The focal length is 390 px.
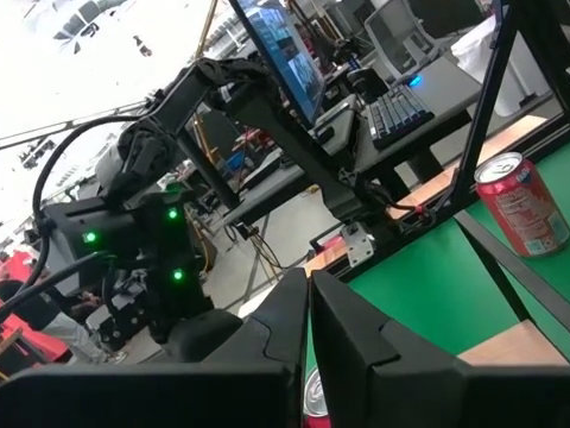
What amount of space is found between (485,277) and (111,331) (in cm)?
45.4

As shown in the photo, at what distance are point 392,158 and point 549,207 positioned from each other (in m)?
0.540

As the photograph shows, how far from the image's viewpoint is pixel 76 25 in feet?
11.734

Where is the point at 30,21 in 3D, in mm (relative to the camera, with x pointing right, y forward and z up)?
(-2203, 3236, 1658)

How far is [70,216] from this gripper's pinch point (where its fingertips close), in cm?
27.6

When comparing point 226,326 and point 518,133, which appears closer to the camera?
point 226,326

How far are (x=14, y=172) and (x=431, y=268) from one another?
17.124 ft

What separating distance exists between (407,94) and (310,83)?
0.294 m

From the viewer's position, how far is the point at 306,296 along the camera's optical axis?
3.42 inches

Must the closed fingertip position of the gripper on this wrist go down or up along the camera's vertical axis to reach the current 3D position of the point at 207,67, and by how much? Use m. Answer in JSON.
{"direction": "up", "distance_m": 0.207}

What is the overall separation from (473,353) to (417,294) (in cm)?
19.8

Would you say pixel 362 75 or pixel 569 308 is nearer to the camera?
pixel 569 308

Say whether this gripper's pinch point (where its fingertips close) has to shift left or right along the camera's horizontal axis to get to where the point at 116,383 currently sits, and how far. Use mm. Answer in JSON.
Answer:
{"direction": "left", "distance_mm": 22}

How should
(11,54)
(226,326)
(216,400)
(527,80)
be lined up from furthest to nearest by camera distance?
(11,54) > (527,80) > (226,326) > (216,400)

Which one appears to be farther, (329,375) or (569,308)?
(569,308)

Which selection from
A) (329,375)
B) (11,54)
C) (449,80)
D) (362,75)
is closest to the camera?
(329,375)

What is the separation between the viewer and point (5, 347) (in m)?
3.810

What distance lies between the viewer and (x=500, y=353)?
357 mm

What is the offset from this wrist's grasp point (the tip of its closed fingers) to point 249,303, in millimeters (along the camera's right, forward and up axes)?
(-91, 808, -195)

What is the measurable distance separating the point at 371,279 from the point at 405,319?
0.139m

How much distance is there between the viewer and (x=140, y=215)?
1.167 ft

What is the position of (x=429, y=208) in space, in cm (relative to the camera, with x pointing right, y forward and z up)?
(26.8, 72.4, 1.0)

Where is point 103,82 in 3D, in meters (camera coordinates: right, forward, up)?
(-1.948, 4.062, 1.409)

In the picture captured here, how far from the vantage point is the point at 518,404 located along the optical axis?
36mm

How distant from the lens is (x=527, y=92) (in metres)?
2.708

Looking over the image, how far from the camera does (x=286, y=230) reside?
12.091ft

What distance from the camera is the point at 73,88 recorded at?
13.081 ft
